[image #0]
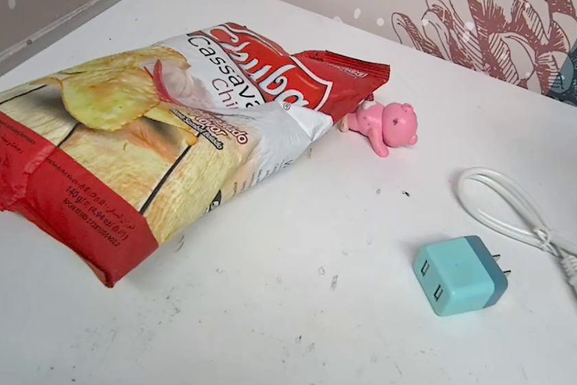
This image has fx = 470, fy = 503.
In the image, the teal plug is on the right.
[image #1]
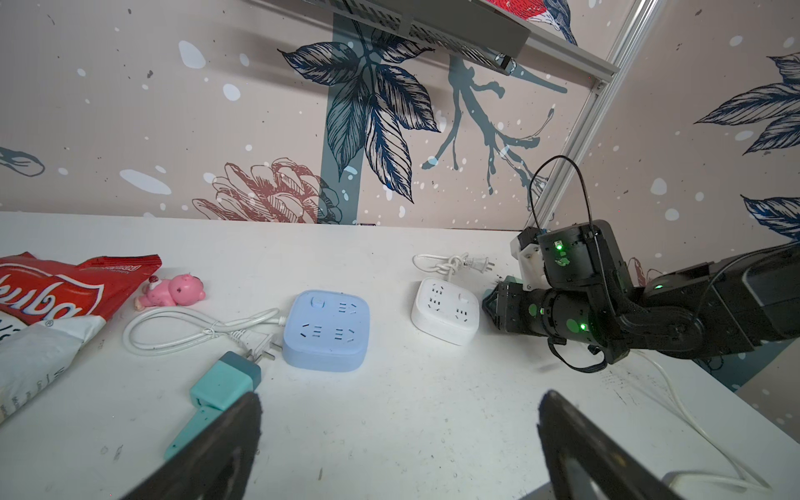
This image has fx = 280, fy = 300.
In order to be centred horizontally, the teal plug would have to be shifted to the right.
